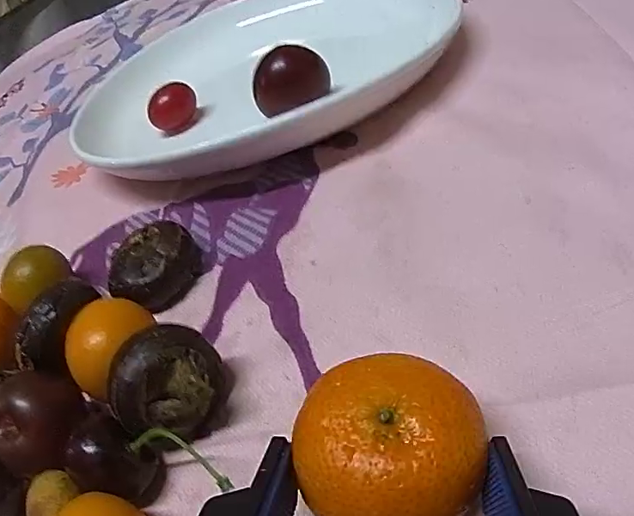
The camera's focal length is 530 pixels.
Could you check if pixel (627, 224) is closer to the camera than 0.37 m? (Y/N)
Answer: Y.
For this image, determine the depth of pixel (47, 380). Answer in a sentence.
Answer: Seen from the camera, pixel (47, 380) lies at a depth of 16.4 cm.
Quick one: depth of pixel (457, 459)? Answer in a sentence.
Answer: Along the camera's viewing axis, pixel (457, 459) is 9.9 cm out.
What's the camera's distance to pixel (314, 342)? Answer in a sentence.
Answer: From the viewpoint of this photo, pixel (314, 342) is 17.7 cm away.
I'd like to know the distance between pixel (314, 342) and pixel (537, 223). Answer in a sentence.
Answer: Measured point to point, pixel (314, 342) and pixel (537, 223) are 9.0 cm apart.
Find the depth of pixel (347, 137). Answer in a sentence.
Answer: The z-distance from the camera to pixel (347, 137) is 26.0 cm.
